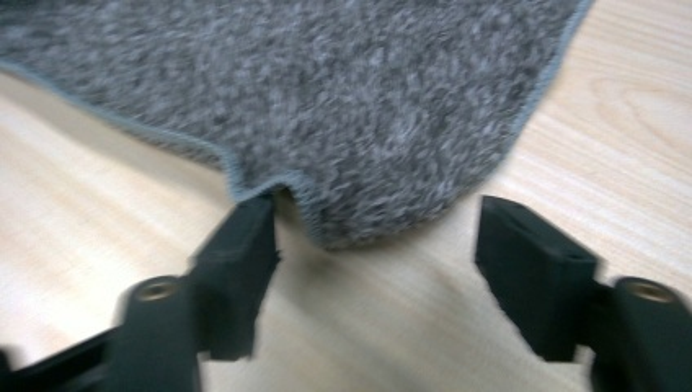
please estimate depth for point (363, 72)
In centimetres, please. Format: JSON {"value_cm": 14.2}
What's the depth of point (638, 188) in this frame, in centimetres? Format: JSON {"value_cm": 12.8}
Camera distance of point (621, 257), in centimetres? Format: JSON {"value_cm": 11.7}
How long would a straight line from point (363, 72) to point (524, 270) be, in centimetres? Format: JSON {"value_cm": 9.9}
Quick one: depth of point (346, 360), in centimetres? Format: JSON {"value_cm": 10.3}
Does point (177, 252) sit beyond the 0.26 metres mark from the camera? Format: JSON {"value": false}
